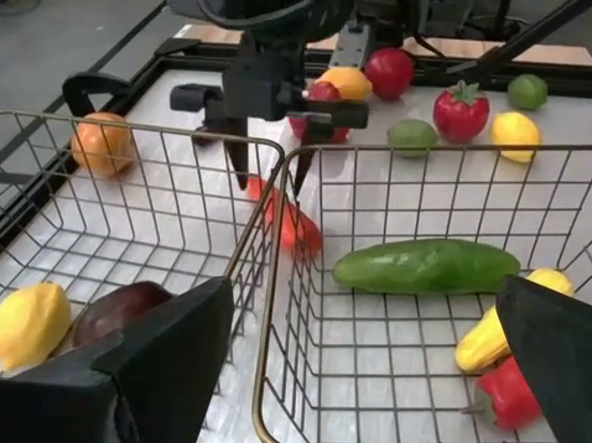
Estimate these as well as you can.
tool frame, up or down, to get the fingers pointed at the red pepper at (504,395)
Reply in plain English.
In the tool frame, the vertical direction toward the red pepper at (504,395) is down.
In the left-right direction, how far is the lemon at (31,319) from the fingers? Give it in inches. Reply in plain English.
The sideways correction needed to align the end effector with the lemon at (31,319) is 9.5 in left.
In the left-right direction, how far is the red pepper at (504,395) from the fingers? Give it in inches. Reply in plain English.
The sideways correction needed to align the end effector with the red pepper at (504,395) is 4.5 in right.
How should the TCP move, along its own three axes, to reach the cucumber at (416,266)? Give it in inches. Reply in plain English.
The fingertips will meet the cucumber at (416,266) after a gripper-frame move of 2.5 in right, 3.6 in down and 8.3 in forward.
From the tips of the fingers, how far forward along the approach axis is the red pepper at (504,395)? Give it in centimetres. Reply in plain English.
Ignoring sideways offset, the red pepper at (504,395) is ahead of the fingertips along the gripper's axis by 12.7 cm.
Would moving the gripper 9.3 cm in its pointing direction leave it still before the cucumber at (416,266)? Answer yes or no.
Yes.
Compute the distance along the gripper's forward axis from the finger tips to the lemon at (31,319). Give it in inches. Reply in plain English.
In the pointing direction, the distance still to close between the jaws and the lemon at (31,319) is 6.6 in.
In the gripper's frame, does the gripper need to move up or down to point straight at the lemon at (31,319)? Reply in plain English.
For pointing at the lemon at (31,319), the required vertical shift in the tool frame is down.
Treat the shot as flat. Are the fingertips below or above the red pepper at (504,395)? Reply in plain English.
The fingertips appear above the red pepper at (504,395) in the shot.
